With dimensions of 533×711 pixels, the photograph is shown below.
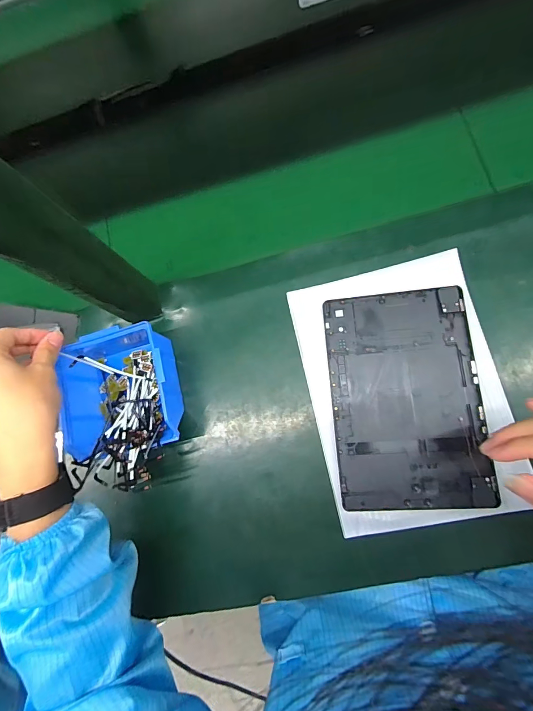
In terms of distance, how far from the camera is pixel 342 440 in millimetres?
379

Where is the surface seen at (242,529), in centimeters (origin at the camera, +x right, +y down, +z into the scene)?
(-2.7, 19.4, 38.1)

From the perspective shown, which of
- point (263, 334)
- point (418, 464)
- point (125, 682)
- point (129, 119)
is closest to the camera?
point (125, 682)

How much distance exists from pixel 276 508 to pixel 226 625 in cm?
91.3

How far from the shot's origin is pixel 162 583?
0.375 m

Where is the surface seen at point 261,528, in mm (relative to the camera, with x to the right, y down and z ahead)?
(-6, 192, 379)

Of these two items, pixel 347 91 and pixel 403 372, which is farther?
pixel 347 91

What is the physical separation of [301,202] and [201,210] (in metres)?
0.136

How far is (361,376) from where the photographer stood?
390 millimetres

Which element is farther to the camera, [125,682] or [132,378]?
[132,378]

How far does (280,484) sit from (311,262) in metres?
0.265

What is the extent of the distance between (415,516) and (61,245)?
1.369ft

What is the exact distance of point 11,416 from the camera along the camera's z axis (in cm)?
28.6

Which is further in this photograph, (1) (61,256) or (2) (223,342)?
(2) (223,342)

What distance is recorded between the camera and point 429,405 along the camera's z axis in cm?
37.1

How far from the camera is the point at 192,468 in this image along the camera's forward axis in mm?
408

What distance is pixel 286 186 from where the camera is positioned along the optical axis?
0.458m

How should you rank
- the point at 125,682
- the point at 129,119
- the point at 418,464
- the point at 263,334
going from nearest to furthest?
1. the point at 125,682
2. the point at 418,464
3. the point at 263,334
4. the point at 129,119

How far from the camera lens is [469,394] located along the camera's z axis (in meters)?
0.362

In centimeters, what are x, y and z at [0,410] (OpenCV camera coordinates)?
(-22.3, 4.6, 28.6)

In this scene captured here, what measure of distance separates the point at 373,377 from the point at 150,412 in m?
0.264

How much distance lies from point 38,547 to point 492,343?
469mm

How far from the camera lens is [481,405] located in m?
0.356
